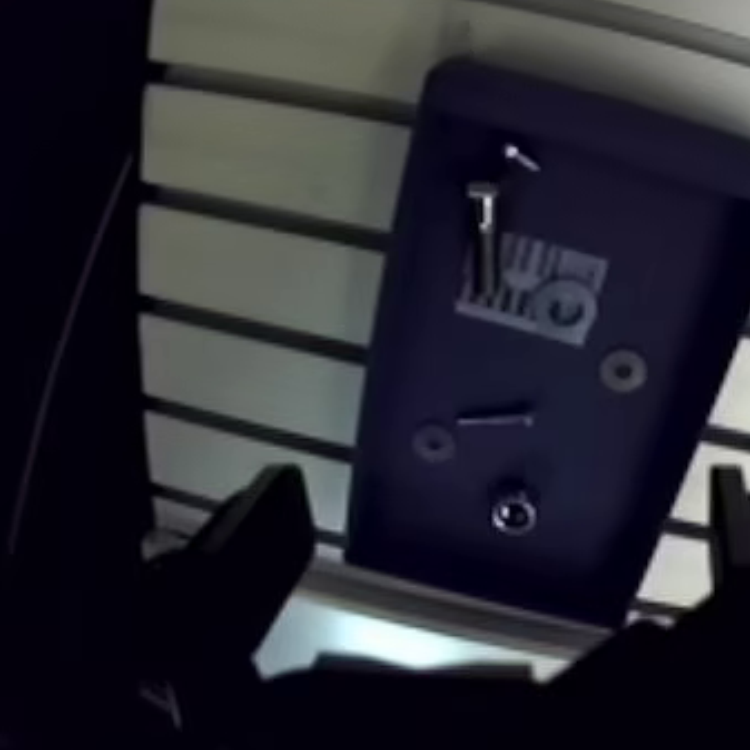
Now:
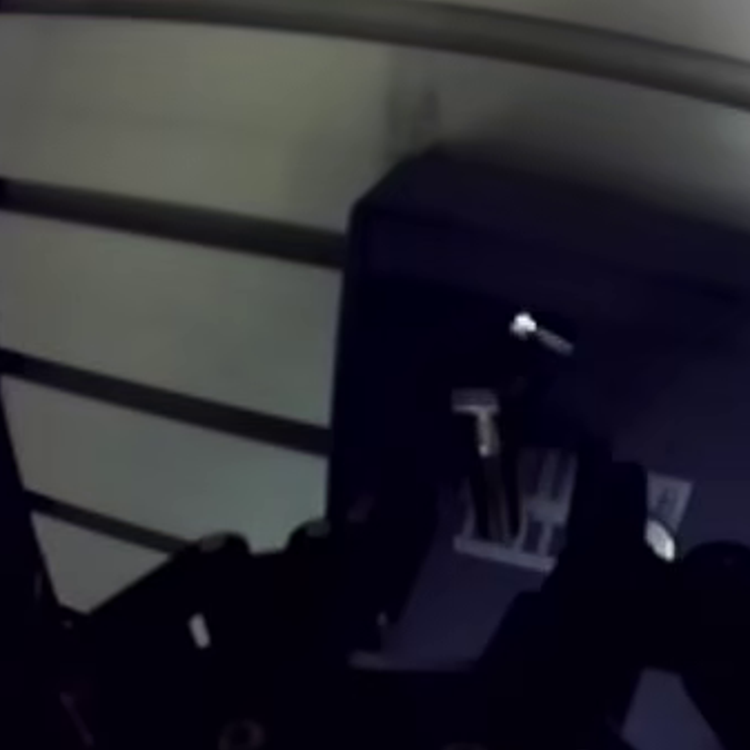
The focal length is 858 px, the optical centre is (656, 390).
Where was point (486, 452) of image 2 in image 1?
[484, 228]
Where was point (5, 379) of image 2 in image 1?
[144, 207]
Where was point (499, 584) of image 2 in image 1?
[483, 336]
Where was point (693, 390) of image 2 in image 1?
[609, 200]
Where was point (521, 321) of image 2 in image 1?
[509, 149]
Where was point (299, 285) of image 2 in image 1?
[377, 137]
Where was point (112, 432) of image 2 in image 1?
[223, 242]
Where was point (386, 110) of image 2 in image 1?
[440, 32]
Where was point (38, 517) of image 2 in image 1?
[144, 317]
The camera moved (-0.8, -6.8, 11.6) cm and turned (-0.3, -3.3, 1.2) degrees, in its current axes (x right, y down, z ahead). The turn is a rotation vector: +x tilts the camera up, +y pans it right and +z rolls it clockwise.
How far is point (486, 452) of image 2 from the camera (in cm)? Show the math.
In image 1: (484, 228)
Lens distortion: small
Corrected for the turn = (484, 228) rotated by (0.3, 3.3, -1.2) degrees = (531, 228)
Disparity in y = 228 − 452 = -224 px
Pixels from centre = 228 − 390 = -162 px
Depth = (focal length × move down − pixels from centre × move ahead) / disparity = (858 × (-6.8) − (-162) × 11.6) / (-224) = (-5834.4 − (-1879.2)) / (-224) = -3955.2 / (-224) = 17.7 cm
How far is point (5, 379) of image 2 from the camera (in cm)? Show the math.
In image 1: (144, 207)
Lens distortion: too large to triangulate
Depth by eye ≈ 18.7 cm
